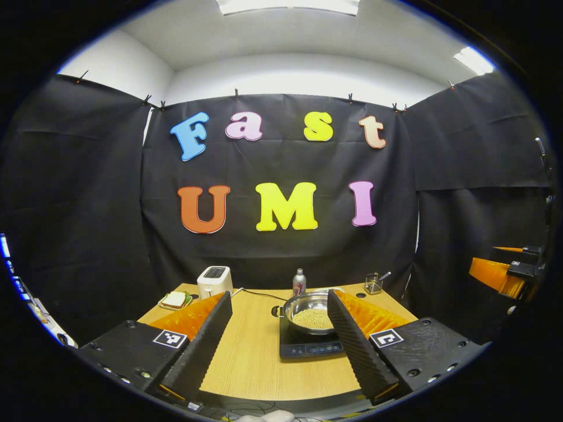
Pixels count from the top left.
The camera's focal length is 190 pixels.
Need to know how much deeper the small bottle at [298, 281] is than the spot at pixel [286, 312].
Something like 18.9 cm.
How far does the pot at [308, 309] lie from the point of view of this shot?
The camera is 60.8 cm from the pot at [308, 309].
How far back from the lens is the sandwich at [175, 300]?
64.9 cm from the camera.
Could you figure out which of the white toaster at [214, 281] and the induction cooktop at [308, 347] is farther away?
The white toaster lies farther out.
Distance of the spot at pixel [392, 288] from the lens?
It's 95.5 cm away.
Check: the spot at pixel [359, 245] nearer than 40 cm to camera? Reply YES or NO.
NO
What is the distance between the camera and the spot at pixel [281, 147]?
That's 94.5 cm.
Compute the depth of the spot at pixel [223, 191] in camera coordinates.
Somewhere near 91.7 cm.
